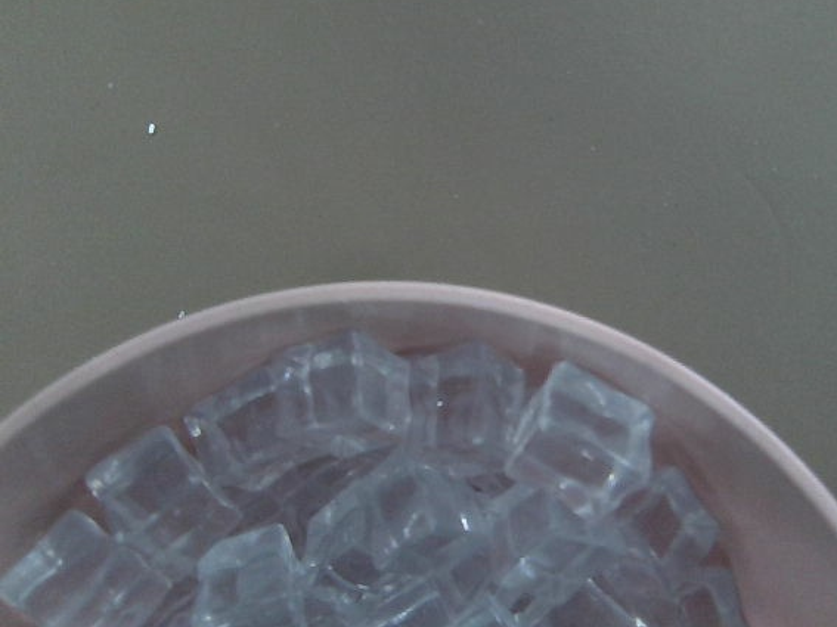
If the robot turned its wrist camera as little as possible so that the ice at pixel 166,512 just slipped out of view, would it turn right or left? right
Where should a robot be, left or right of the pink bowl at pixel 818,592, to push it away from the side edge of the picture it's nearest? right
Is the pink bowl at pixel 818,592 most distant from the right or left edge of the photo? left
